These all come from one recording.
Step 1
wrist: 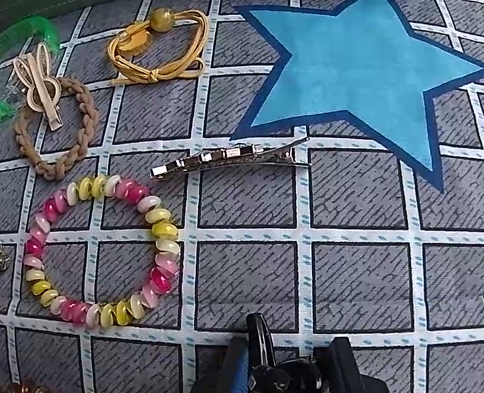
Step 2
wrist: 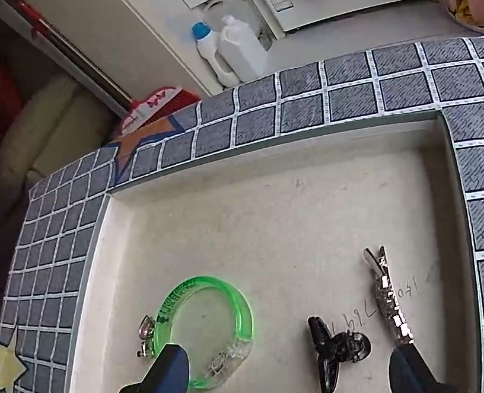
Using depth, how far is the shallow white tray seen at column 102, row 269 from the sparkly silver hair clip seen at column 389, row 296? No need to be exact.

Estimated: 244 mm.

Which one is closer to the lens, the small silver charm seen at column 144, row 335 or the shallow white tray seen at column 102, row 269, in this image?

The small silver charm is in front.

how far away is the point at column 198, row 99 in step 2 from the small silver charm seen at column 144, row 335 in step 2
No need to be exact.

It comes to 1117 mm.

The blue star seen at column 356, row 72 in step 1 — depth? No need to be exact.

Estimated at 143 mm.

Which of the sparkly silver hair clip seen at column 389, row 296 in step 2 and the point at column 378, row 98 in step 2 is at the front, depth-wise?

Closer: the sparkly silver hair clip seen at column 389, row 296 in step 2

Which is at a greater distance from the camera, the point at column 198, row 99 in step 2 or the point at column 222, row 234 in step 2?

The point at column 198, row 99 in step 2 lies farther out.

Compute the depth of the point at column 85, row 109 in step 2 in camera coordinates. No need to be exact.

The depth is 1281 mm.

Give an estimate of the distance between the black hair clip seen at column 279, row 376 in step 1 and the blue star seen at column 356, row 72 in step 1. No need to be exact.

Straight line: 121 mm.

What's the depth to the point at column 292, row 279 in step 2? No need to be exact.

The depth is 222 mm.

